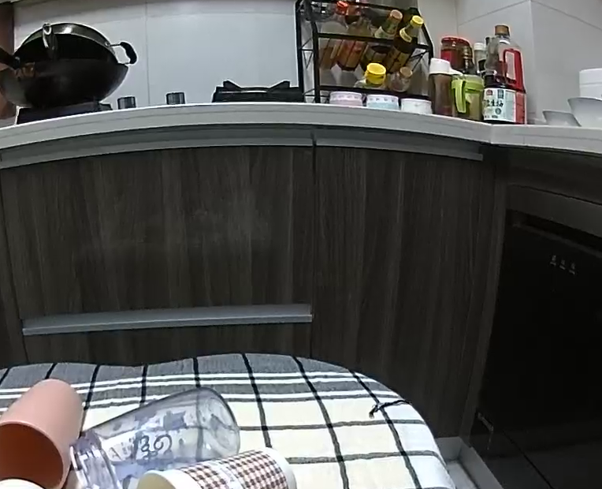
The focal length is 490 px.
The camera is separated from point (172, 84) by 136.5 cm.
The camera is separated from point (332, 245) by 94.3 cm.
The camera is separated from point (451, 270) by 99.2 cm.
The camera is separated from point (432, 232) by 97.2 cm.
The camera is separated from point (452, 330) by 101.7 cm.
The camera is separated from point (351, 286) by 96.5 cm.
